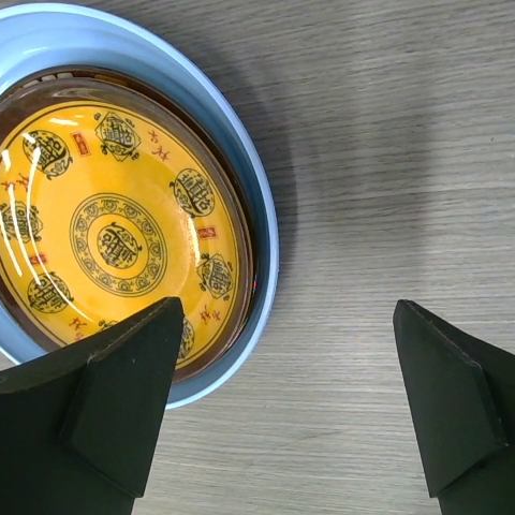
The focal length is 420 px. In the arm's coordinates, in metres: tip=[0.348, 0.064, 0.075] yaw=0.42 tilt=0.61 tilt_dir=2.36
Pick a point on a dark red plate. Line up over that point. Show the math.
Dark red plate: at (237, 204)
Spot straight below the gripper: (317, 259)
Error right in the picture ≈ -0.029 m
Error up in the picture ≈ 0.030 m
Picture right, in the arm's axes = (cos(yaw), sin(yaw)) = (cos(0.42), sin(0.42)) = (0.913, 0.408)
Picture up, in the arm's axes = (-sin(yaw), cos(yaw)) = (-0.408, 0.913)
Move = error right * picture right + error up * picture up = -0.029 * (0.913, 0.408) + 0.030 * (-0.408, 0.913) = (-0.039, 0.016) m
Target = tip + move = (0.348, 0.064) + (-0.039, 0.016) = (0.309, 0.080) m
Distance to move = sqrt((-0.039)^2 + 0.016^2) = 0.042 m
Lined up to begin with (within 0.02 m)? 0.042 >= 0.02, so no
